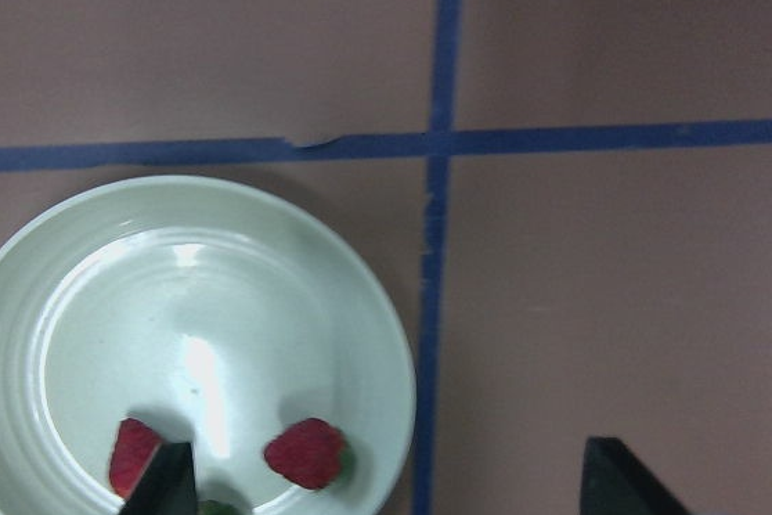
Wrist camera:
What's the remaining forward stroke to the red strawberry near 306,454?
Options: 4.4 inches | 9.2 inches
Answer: 4.4 inches
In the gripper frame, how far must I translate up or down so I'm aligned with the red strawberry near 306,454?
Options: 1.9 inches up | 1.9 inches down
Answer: 1.9 inches down
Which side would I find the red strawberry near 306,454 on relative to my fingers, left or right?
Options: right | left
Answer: left
